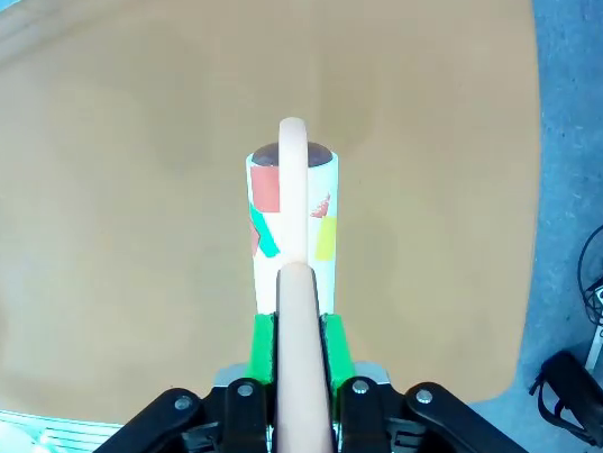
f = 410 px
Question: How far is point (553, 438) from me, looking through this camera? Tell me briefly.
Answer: The camera is 1401 mm from point (553, 438).

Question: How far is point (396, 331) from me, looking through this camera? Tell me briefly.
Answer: The camera is 446 mm from point (396, 331).

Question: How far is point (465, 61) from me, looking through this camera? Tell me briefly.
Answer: The camera is 341 mm from point (465, 61).

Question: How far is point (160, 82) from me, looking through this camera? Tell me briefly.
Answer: The camera is 361 mm from point (160, 82).

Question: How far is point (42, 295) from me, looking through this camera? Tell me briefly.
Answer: The camera is 456 mm from point (42, 295).

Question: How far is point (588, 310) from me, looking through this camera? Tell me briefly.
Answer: The camera is 1141 mm from point (588, 310).

